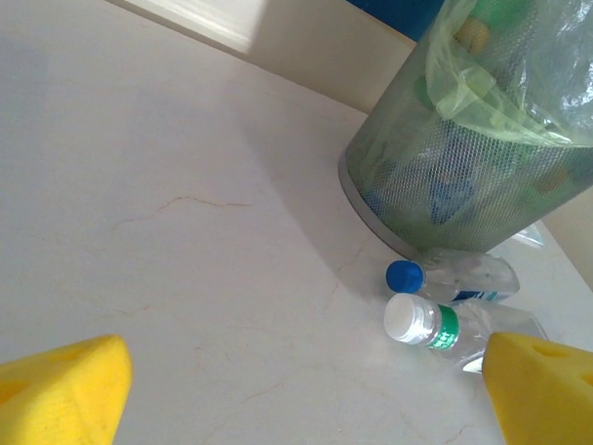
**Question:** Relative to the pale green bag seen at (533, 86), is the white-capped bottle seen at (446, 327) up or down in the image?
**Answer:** down

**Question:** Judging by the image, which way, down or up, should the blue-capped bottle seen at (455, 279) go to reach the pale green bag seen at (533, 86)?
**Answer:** up

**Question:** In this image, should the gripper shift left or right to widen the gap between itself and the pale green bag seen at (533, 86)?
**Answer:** left

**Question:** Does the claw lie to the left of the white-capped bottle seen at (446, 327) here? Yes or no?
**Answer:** Yes

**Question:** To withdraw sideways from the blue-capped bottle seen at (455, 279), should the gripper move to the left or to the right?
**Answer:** left

